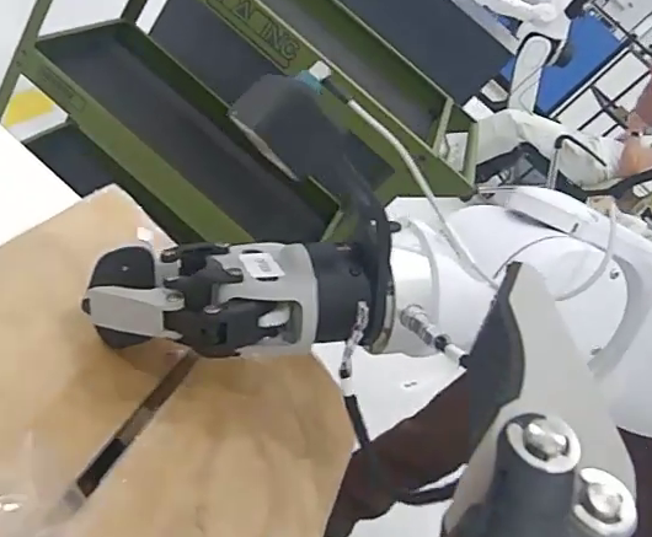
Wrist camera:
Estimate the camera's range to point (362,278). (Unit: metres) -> 0.325
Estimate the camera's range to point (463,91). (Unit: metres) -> 1.314
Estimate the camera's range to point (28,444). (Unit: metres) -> 0.257
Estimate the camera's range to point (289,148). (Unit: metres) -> 0.258
